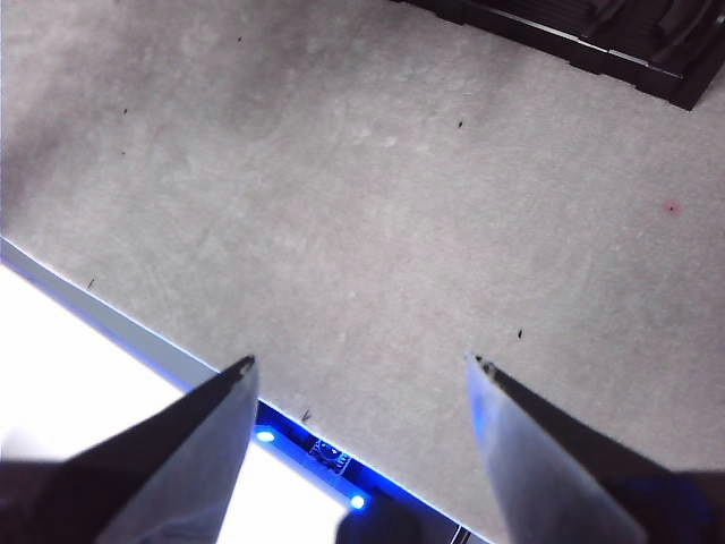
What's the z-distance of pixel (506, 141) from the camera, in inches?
It's roughly 15.2 inches from the lens.
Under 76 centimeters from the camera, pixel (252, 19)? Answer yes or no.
yes
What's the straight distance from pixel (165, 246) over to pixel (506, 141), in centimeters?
Close to 28.6 centimeters.
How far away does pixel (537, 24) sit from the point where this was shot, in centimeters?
Depth: 38.3 centimeters.
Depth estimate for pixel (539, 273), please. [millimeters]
The depth is 359 millimeters.
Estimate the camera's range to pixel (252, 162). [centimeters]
That's 42.6 centimeters.
